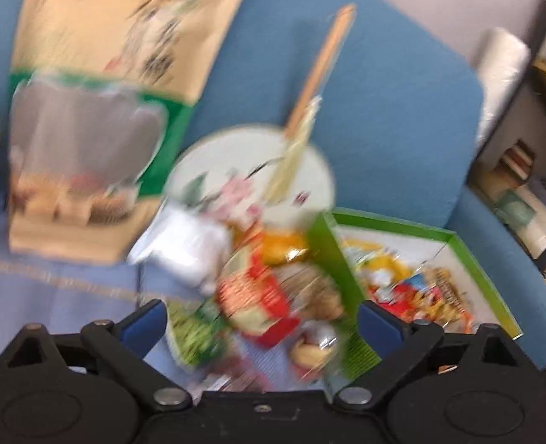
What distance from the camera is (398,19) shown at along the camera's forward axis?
0.320 metres

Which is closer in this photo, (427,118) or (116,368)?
(116,368)

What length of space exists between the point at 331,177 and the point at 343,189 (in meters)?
0.033

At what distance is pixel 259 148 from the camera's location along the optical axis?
30.7 centimetres

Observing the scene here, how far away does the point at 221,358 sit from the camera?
0.202 m

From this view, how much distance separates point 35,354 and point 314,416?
0.272 feet

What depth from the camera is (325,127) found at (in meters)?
0.333

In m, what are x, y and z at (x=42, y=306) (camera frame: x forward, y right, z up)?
(0.185, -0.176, -0.063)

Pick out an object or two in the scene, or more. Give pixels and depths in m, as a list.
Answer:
- wooden handle [320,74]: 0.276 m
- green box [477,273]: 0.411 m

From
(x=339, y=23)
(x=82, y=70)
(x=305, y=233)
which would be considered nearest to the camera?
(x=82, y=70)

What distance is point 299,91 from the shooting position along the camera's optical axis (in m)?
0.305

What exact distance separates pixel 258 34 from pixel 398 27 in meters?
0.196

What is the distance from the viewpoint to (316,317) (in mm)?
262

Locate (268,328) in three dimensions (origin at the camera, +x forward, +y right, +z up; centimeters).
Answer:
(21.7, -0.3, -7.6)

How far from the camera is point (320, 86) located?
284mm

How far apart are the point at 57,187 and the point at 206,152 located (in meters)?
0.143

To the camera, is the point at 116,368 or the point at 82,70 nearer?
the point at 116,368

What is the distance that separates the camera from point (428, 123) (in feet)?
1.266
